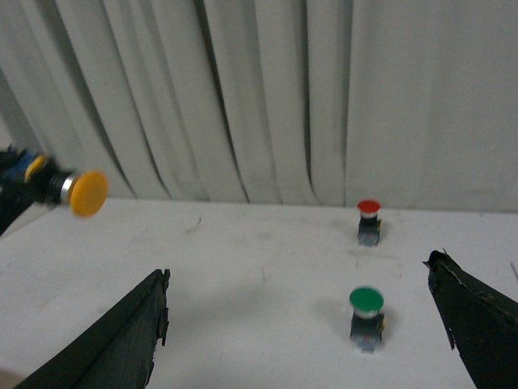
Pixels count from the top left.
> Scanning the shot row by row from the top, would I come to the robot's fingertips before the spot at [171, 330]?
yes
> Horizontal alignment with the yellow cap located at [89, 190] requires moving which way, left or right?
left
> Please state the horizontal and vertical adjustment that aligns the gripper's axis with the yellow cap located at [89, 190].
left: 136 millimeters / down: 46 millimeters
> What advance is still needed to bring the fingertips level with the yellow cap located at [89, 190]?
134 millimeters
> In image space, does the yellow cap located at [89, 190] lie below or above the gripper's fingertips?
above
